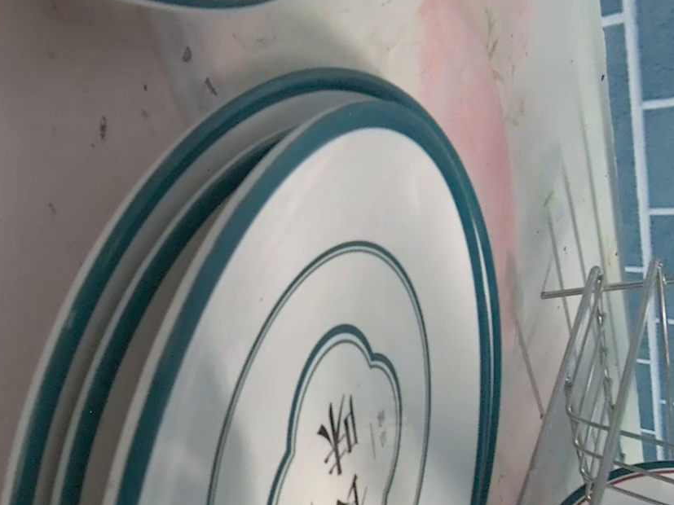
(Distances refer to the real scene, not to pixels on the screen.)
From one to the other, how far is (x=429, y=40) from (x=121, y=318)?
176 mm

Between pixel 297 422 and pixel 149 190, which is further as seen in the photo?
pixel 297 422

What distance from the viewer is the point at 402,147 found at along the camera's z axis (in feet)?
0.49

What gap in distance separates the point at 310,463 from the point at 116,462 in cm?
7.7

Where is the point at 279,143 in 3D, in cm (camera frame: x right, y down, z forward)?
(-1.3, -1.9, 11.2)

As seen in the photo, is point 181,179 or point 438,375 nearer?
point 181,179

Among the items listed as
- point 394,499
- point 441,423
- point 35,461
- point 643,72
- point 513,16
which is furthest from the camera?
point 643,72

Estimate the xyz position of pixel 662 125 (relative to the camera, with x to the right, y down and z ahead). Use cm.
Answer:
(21.7, -7.7, 47.1)

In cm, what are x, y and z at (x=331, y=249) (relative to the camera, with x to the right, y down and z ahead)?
(-0.3, 0.0, 13.9)

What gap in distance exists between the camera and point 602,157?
0.43 metres

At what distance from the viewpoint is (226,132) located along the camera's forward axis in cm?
10.6

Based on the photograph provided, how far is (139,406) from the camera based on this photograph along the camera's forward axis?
0.08 meters

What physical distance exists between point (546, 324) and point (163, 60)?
0.30 meters

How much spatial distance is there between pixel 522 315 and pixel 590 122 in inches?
5.43

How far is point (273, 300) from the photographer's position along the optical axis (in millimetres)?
122

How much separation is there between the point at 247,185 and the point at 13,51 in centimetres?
4.8

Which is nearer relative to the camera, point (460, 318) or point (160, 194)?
point (160, 194)

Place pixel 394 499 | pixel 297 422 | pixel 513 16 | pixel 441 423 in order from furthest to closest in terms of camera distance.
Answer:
pixel 513 16, pixel 441 423, pixel 394 499, pixel 297 422

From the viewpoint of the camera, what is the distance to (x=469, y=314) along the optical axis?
0.21 meters

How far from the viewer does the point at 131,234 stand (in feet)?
0.29

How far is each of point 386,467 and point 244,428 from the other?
0.237ft

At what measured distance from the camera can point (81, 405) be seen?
0.253 feet

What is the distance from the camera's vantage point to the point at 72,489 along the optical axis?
0.07 m
